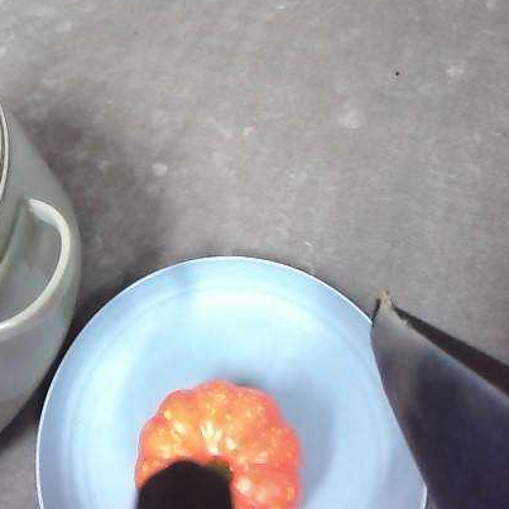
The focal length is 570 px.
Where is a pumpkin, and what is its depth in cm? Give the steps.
Position in the image: (222, 438)
Edge pixels: (144, 426), (301, 459)
Size in the image = √((301 − 144)² + (459 − 426)²) = 160 px
Real size ≈ 7.4 cm
Depth = focal length × real size ÷ size in the image = 570 × 7.4 ÷ 160 = 26.4 cm
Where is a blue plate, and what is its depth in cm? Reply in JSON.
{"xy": [205, 318], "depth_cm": 35.2}
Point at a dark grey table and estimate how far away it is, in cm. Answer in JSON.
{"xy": [291, 54], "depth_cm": 46.2}
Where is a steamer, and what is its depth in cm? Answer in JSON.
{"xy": [20, 318], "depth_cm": 24.1}
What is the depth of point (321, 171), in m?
0.398
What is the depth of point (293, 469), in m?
0.258
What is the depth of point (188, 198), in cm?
40.4
